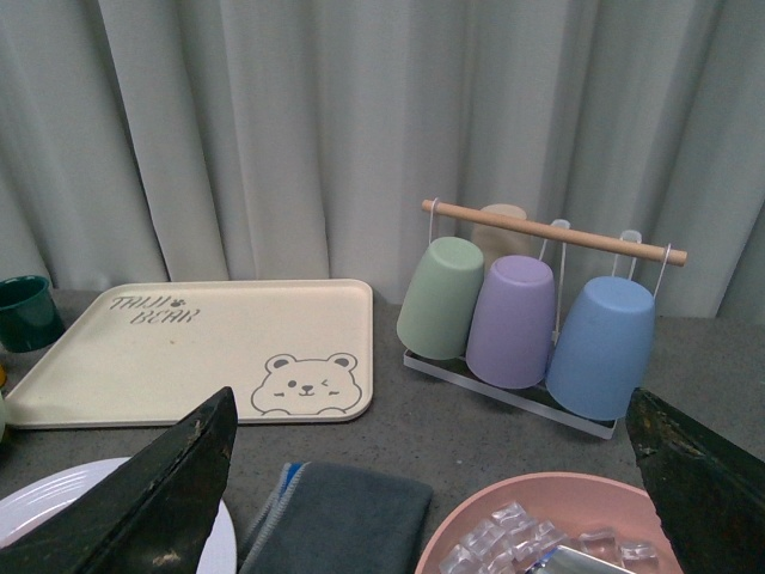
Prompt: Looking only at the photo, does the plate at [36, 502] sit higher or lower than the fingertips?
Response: In the photo, the plate at [36, 502] appears lower than the fingertips.

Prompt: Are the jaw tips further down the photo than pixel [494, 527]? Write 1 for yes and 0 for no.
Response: 0.

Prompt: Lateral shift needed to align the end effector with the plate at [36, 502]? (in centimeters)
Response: 28.2 cm to the left, more or less.

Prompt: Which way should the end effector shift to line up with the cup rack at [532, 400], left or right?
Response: I'm going with right.

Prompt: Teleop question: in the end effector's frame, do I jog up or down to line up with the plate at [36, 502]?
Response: To aim directly at the plate at [36, 502], the end effector must shift, in its own frame, down.

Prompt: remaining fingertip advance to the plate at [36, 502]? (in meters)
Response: Approx. 0.162 m.

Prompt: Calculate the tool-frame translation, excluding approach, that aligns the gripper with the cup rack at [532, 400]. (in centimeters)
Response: You'd move 14.1 cm to the right and 26.2 cm down.

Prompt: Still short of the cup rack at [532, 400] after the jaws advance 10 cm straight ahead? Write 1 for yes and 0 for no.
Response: 1

